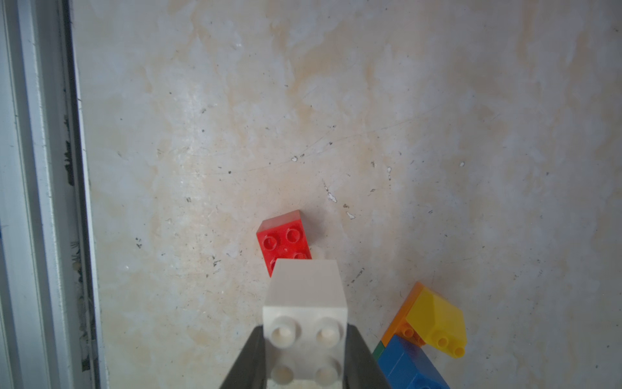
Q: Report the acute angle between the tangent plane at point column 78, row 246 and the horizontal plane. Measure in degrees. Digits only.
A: 0
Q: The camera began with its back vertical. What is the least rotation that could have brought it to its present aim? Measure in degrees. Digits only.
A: 81
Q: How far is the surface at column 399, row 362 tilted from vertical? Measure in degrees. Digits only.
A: 4
